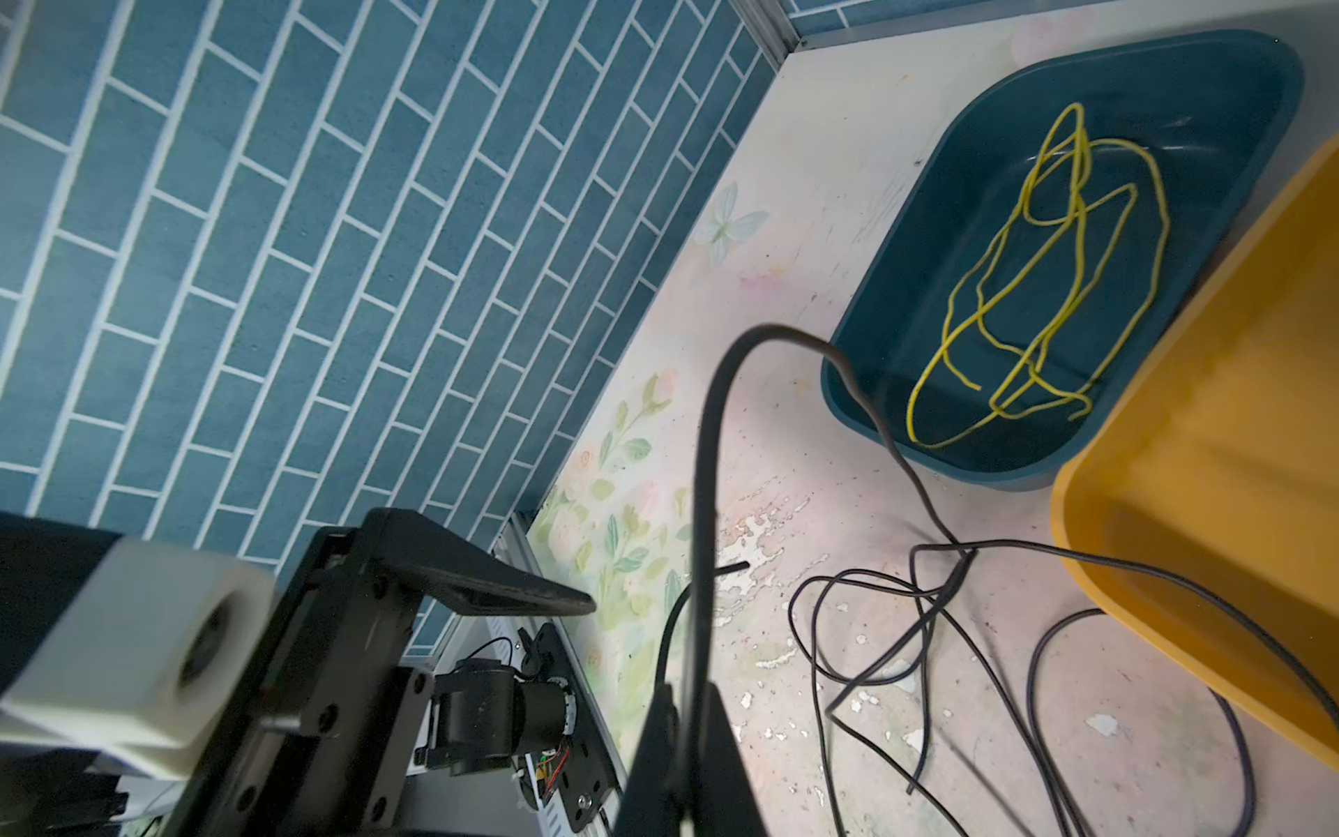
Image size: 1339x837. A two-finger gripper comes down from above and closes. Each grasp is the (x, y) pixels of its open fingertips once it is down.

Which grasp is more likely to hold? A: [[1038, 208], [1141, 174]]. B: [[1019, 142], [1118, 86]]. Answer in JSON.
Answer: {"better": "A", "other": "misses"}

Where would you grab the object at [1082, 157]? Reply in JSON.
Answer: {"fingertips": [[1045, 250], [1117, 227]]}

